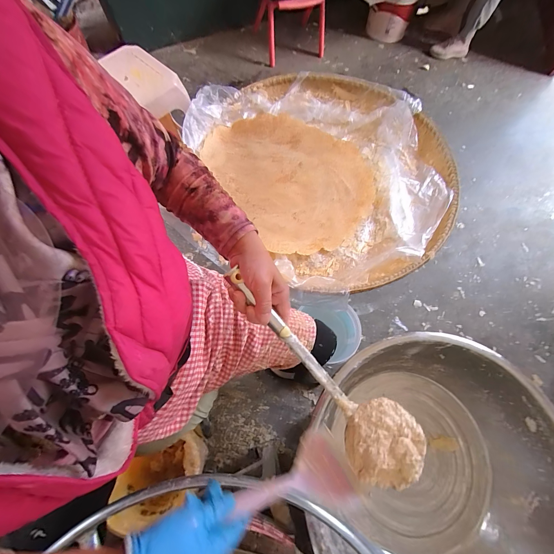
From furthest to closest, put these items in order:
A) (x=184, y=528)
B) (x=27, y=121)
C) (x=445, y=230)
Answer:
(x=445, y=230) → (x=184, y=528) → (x=27, y=121)

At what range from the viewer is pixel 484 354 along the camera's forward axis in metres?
0.644

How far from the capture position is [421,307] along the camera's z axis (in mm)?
1110

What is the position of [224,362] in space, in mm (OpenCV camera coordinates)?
(-104, 171, 530)

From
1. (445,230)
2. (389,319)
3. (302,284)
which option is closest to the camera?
(302,284)

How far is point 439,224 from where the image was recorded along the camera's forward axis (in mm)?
753

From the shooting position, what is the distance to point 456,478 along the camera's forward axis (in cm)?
71.5

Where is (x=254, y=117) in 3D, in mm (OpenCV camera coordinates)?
(-78, -548, 910)

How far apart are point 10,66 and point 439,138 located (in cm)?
100.3

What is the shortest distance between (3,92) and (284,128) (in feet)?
2.933

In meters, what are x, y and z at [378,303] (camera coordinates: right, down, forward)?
(0.424, 0.112, 1.107)

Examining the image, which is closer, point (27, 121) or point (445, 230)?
point (27, 121)

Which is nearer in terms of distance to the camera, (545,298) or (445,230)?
(445,230)

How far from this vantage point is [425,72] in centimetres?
153.2

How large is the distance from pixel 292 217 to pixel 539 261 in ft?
3.895

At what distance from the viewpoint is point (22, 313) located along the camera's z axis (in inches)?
5.64

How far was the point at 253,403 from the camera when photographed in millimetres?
964

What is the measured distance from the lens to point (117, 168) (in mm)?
182

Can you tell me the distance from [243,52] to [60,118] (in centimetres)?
210.3

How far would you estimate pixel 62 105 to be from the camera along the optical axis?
0.156 m

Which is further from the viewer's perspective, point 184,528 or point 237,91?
point 237,91

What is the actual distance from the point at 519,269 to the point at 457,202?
2.320 feet

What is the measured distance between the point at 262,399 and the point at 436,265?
0.926 m
